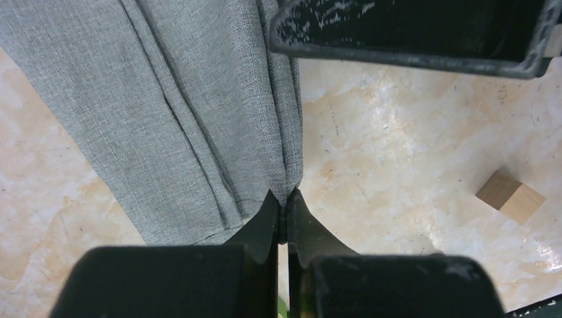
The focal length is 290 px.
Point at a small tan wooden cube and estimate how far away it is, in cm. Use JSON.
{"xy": [509, 197], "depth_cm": 20.0}
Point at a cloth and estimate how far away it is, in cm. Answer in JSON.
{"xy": [164, 86], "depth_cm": 17.8}
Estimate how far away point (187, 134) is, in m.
0.188
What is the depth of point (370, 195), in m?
0.221
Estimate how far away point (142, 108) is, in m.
0.182
